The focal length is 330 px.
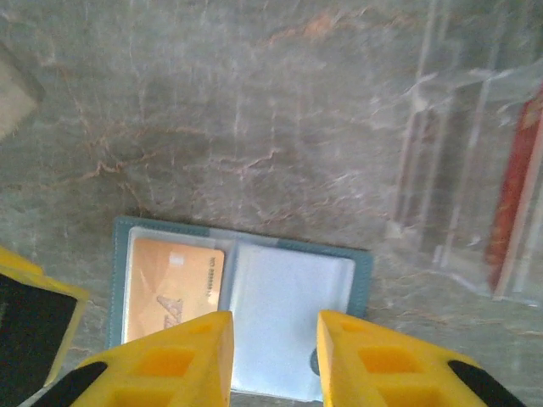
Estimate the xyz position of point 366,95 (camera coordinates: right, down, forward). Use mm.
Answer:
(51, -59, 186)

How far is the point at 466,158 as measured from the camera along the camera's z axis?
189 mm

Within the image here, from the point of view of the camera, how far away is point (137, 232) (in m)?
0.196

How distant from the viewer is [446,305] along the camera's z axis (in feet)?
0.668

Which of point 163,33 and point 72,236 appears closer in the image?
point 163,33

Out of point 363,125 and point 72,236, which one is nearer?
point 363,125

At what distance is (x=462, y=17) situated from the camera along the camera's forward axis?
17.7cm

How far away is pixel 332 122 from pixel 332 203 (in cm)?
4.7

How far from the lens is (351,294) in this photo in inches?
7.99

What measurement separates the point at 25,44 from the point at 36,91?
0.086ft

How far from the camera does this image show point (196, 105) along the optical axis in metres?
0.193

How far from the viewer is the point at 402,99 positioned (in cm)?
18.6

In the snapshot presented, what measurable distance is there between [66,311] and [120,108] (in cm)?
12.0

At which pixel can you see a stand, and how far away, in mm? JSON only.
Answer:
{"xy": [458, 170], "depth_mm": 190}

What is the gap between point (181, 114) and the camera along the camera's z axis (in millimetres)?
194

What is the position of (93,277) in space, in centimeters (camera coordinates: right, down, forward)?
(-11.8, 5.0, 21.5)

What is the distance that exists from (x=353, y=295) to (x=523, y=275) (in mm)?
102
